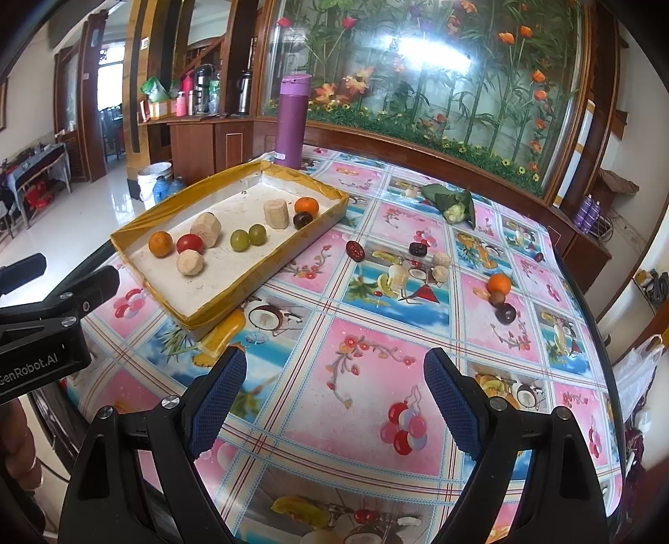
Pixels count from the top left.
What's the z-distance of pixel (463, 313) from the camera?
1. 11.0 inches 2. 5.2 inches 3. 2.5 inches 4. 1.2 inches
1. 11.0 inches
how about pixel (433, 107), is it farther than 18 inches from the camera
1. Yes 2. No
1. Yes
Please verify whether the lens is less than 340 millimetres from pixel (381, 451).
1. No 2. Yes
2. Yes
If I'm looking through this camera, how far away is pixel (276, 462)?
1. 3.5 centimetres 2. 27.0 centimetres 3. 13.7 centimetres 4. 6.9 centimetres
3. 13.7 centimetres
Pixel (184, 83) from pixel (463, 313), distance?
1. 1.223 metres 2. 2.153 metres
2. 2.153 metres
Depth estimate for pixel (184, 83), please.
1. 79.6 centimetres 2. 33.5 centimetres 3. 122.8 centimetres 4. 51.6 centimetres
3. 122.8 centimetres
